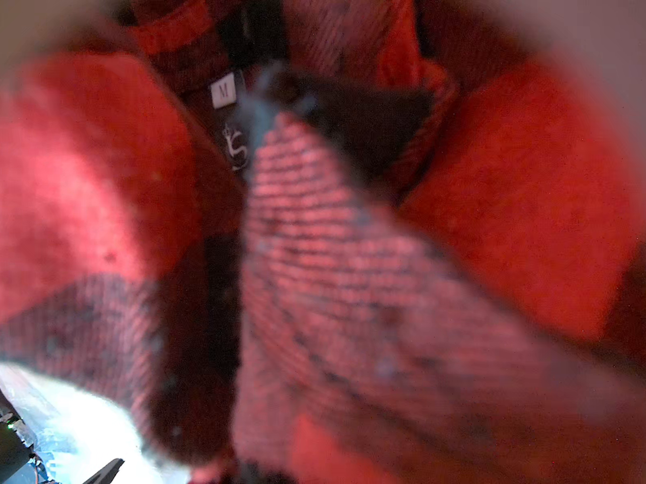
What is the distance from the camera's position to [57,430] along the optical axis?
1.047ft

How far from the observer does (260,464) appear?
61 mm

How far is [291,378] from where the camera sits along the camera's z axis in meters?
0.062

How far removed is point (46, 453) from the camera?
1.126 feet

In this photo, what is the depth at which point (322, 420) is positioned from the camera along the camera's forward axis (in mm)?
61

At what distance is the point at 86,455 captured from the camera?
0.313m

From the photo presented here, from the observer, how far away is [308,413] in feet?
0.200

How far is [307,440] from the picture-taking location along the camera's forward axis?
6.0 cm

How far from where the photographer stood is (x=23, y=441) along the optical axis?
0.335m
